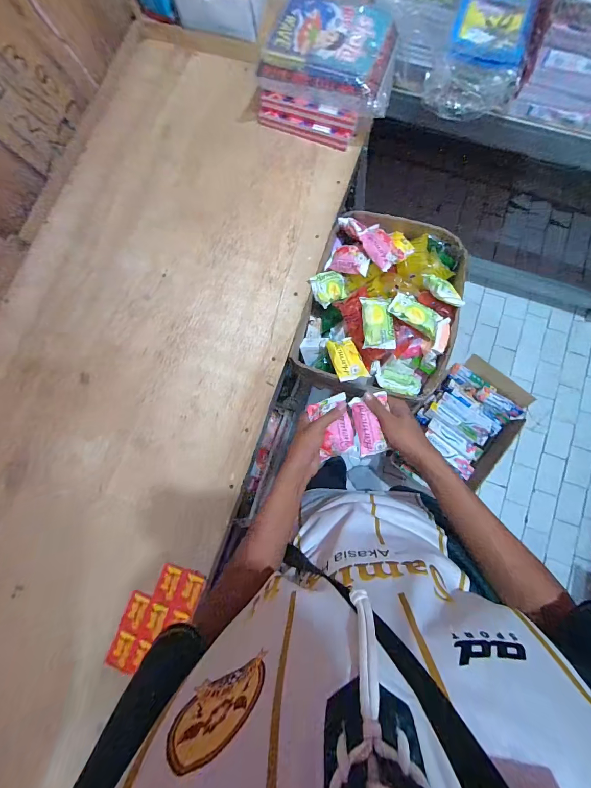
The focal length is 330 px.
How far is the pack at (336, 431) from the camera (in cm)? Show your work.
Edge pixels: (327, 398), (342, 456)
Physical size: about 10.0 cm
Size in the image = sqrt((342 - 327)^2 + (456 - 398)^2) = 60 px
Distance from the camera = focal length * physical size / size in the image = 330 * 10.0 / 60 = 55.0 cm
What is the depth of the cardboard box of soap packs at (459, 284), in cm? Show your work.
Edge pixels: (395, 215), (353, 394)
Physical size: about 39.0 cm
Size in the image = sqrt((395 - 353)^2 + (394 - 215)^2) = 184 px
Distance from the camera = focal length * physical size / size in the image = 330 * 39.0 / 184 = 69.9 cm
